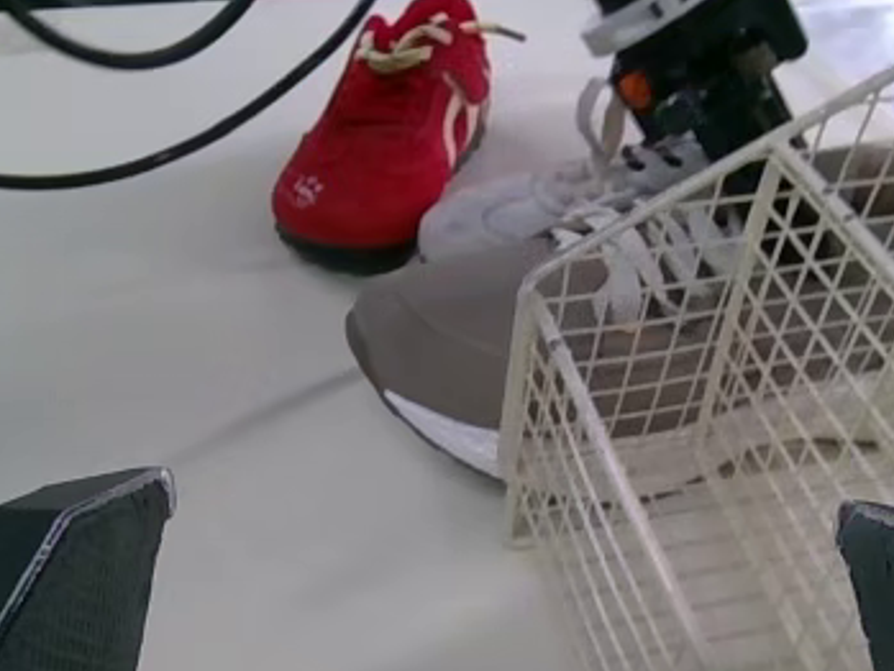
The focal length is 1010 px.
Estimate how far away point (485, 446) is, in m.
0.318
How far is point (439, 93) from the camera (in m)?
0.452
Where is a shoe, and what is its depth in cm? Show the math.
Position in the image: (403, 119)
Endpoints: (331, 97), (455, 167)
Span in the image = √((455 − 331)² + (167 − 97)²) = 142 px
Real span ≈ 6.2 cm
Distance from the camera = focal length × real span ÷ span in the image = 1010 × 6.2 ÷ 142 = 44.1 cm
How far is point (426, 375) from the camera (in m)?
0.323
